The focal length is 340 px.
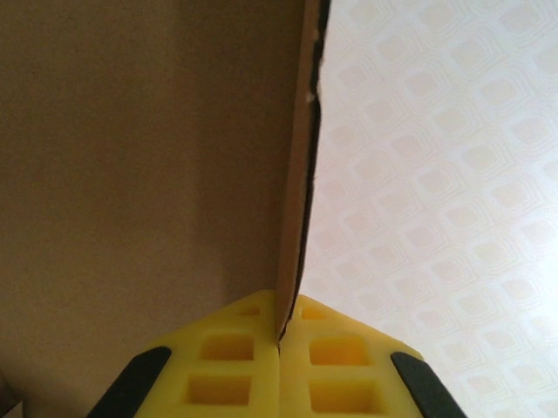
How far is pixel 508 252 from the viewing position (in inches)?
13.86

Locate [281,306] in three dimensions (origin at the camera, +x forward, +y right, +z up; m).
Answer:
(0.080, 0.001, -0.023)

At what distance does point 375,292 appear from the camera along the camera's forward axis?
16.30 inches

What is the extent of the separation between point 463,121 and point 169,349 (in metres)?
0.364

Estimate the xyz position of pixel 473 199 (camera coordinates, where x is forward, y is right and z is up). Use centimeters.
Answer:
(35.3, 20.4, 0.8)

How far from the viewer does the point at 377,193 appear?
387mm

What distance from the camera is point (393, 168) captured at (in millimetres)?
374

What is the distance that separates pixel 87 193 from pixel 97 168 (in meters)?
0.011

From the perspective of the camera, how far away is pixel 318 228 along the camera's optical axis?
1.380 ft

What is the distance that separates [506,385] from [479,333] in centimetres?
6.8

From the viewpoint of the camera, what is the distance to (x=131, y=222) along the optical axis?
4.78 inches

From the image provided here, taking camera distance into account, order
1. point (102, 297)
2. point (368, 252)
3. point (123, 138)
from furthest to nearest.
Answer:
point (368, 252)
point (102, 297)
point (123, 138)

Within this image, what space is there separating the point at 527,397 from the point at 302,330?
0.451 meters

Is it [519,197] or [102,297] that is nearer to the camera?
[102,297]

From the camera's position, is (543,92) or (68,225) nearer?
(68,225)

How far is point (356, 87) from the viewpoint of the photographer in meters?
0.369

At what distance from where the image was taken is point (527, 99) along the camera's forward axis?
31.9 cm
